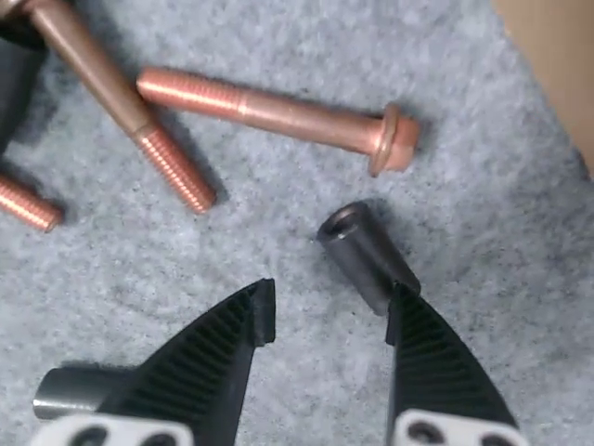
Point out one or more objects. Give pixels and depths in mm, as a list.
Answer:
- bolt (277, 112): 112 mm
- black sleeve (363, 255): 122 mm

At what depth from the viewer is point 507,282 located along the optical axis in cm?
14.5

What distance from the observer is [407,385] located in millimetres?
86

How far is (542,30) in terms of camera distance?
112 millimetres

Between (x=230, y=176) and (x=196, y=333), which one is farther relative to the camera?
(x=230, y=176)

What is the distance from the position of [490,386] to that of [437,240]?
0.061 metres

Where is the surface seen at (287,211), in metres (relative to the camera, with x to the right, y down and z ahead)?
(-0.006, -0.004, 0.134)

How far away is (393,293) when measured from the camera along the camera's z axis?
126 mm

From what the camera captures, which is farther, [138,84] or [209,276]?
[209,276]

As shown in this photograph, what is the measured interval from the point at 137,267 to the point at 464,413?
110 mm

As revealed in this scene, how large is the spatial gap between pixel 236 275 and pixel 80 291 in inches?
2.17

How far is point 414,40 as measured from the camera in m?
0.113

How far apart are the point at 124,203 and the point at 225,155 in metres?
0.037

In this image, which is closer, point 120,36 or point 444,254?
point 120,36

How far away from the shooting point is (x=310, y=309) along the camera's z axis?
0.491 feet

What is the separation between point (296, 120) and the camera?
11.2cm

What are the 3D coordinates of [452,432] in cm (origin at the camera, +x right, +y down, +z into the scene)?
(2.5, 3.5, 7.1)

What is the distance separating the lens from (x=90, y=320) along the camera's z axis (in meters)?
0.152
